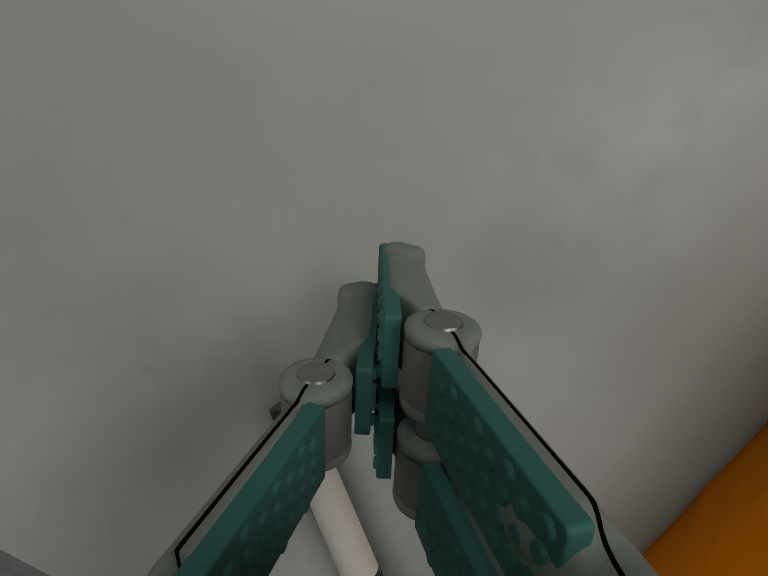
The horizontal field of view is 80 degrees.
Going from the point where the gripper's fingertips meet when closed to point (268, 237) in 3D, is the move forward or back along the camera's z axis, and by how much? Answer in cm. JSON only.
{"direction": "forward", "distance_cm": 7.6}

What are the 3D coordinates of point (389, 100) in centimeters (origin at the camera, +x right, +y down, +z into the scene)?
(0.2, -8.1, 19.8)

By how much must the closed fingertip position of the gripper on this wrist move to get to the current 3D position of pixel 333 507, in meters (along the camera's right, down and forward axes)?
(-0.020, 0.082, 0.068)

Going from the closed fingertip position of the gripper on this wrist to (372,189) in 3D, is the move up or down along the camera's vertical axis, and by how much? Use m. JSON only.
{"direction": "up", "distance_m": 0.056}

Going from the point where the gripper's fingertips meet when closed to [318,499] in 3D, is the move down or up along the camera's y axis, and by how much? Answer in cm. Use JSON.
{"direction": "down", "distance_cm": 7.9}

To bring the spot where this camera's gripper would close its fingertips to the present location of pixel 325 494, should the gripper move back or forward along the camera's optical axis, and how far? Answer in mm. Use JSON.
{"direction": "forward", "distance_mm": 68}

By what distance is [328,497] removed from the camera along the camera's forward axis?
19.8 centimetres

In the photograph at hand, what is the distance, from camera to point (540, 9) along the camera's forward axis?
191 millimetres

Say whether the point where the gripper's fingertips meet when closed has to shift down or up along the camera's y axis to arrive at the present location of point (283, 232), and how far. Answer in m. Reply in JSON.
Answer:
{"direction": "up", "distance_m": 0.038}

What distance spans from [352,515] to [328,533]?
1.2cm

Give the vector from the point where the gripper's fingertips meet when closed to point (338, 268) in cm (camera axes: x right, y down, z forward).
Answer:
(-1.9, -2.2, 7.6)

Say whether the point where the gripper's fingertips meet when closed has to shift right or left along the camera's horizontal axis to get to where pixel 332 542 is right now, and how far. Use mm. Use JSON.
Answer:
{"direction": "left", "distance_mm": 21}

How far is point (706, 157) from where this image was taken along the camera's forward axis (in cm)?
19.3

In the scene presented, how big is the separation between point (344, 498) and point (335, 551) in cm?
2.2

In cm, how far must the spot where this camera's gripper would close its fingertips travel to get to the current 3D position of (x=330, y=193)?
9.4

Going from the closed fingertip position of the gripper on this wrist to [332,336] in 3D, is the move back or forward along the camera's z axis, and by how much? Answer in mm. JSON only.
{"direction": "back", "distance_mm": 20}

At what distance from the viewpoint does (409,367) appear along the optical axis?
0.09 metres

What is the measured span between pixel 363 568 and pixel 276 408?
3.15 inches

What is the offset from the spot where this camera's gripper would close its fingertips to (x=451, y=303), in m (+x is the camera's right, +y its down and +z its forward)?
(0.032, -0.006, 0.074)

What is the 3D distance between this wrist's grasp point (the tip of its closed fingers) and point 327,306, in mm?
81
